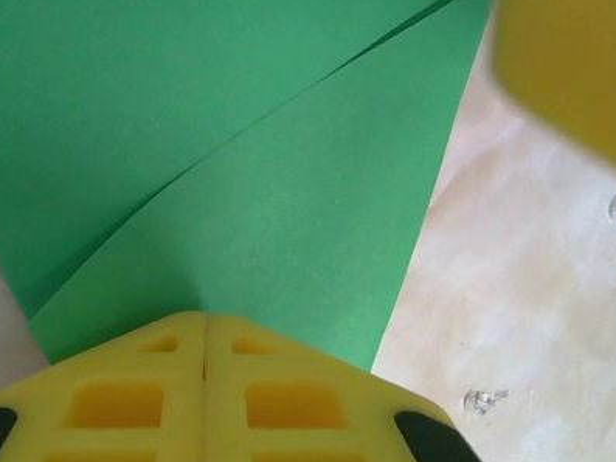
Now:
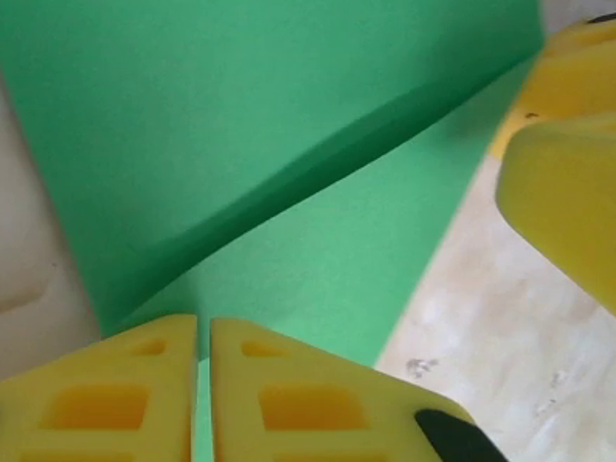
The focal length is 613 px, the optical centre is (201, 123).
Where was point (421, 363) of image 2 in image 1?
[483, 396]
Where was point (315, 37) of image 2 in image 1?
[263, 3]
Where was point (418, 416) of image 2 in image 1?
on the gripper
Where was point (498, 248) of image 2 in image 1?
[575, 247]
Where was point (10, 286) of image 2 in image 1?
out of view
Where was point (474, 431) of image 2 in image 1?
on the gripper
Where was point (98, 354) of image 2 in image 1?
on the gripper
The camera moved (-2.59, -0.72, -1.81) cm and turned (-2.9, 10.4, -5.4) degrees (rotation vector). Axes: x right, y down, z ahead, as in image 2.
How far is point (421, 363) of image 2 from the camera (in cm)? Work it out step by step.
In image 1: (483, 396)
Lens distortion: small
With the camera's turn undone = (483, 396) rotated by (2.9, -10.4, 5.4) degrees = (330, 363)
Shift in x = 330 - 421 = -91 px
Pixels from centre = 330 - 201 = 129 px
Depth = (focal length * move right - pixels from centre * move ahead) / shift = (613 * (-2.59) - 129 * (-1.81)) / (-91) = (-1587.67 - (-233.49)) / (-91) = -1354.18 / (-91) = 14.9 cm
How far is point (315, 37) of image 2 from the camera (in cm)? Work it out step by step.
In image 1: (263, 3)
Lens distortion: small
With the camera's turn undone = (263, 3) rotated by (2.9, -10.4, 5.4) degrees = (164, -28)
Shift in x = 164 - 315 = -151 px
Pixels from centre = 164 - 201 = -37 px
Depth = (focal length * move right - pixels from centre * move ahead) / shift = (613 * (-2.59) - (-37) * (-1.81)) / (-151) = (-1587.67 - 66.97) / (-151) = -1654.64 / (-151) = 11.0 cm
